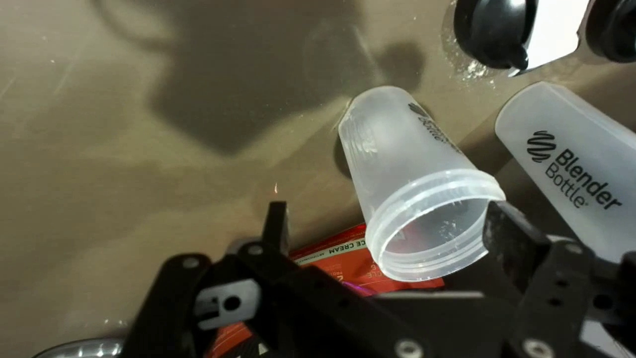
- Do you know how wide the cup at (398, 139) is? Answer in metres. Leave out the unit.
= 0.077
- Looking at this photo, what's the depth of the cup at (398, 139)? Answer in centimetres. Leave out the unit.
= 24.6
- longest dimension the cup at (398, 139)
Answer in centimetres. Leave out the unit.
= 14.7
